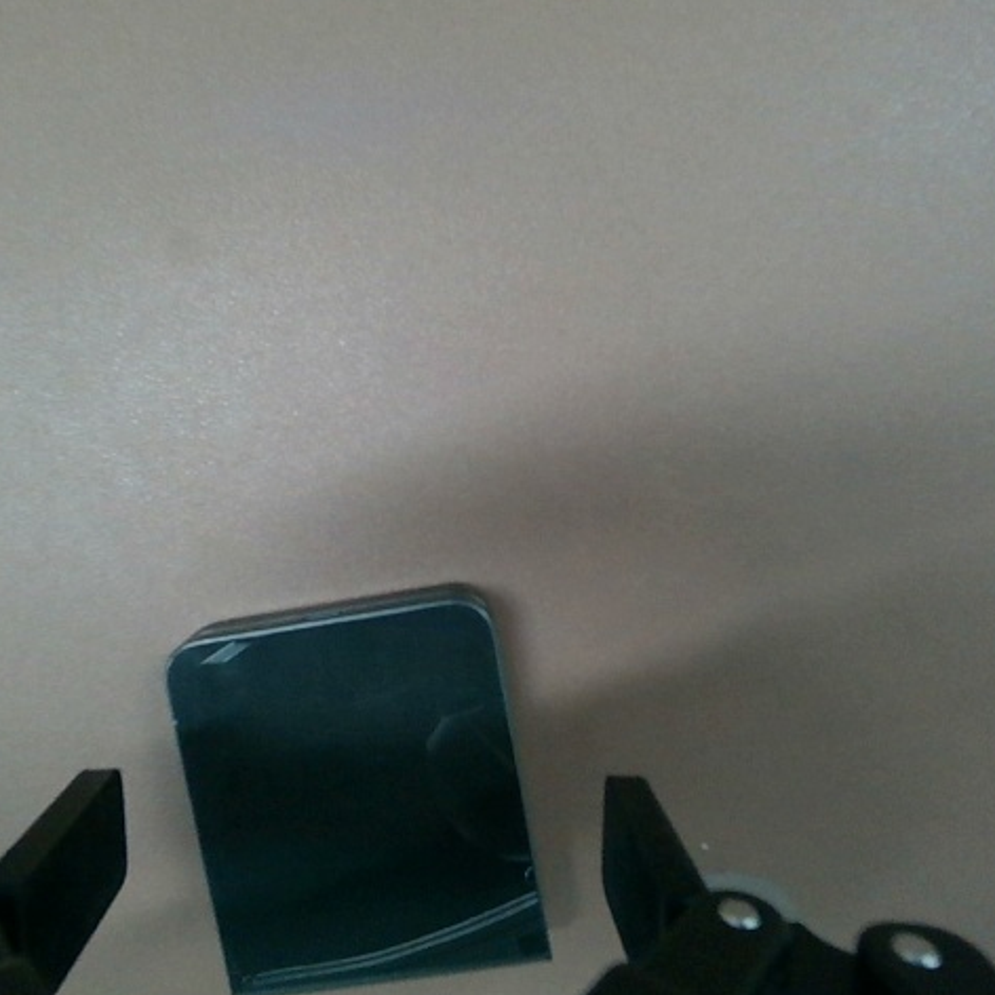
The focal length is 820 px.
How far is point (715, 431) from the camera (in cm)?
17.9
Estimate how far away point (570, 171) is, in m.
0.18
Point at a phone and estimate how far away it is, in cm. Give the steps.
Pixel: (346, 738)
Opposite edges: (197, 822), (515, 768)
Size in the image = √((515 - 197)² + (822 - 768)²) = 323 px
Actual size ≈ 7.0 cm
Depth = focal length × actual size / size in the image = 820 × 7.0 / 323 = 17.8 cm
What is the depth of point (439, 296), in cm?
18.0
